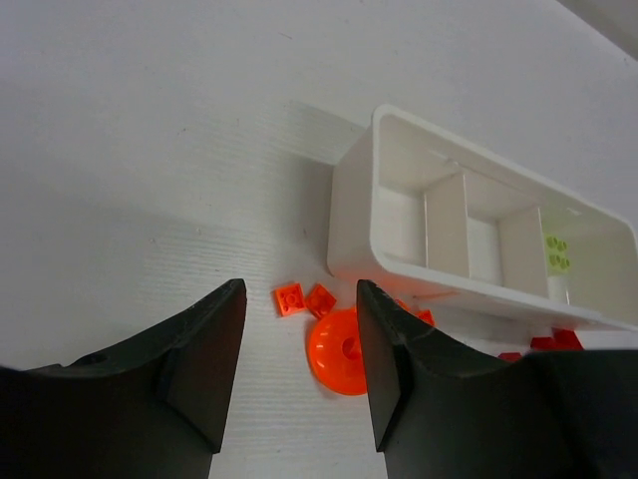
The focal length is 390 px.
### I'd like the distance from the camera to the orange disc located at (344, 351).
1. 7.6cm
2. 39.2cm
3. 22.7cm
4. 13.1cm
3.

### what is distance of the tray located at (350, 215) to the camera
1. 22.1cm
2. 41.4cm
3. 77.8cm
1.

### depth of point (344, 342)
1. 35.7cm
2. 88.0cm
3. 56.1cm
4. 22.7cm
4.

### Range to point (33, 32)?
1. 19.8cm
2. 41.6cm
1.

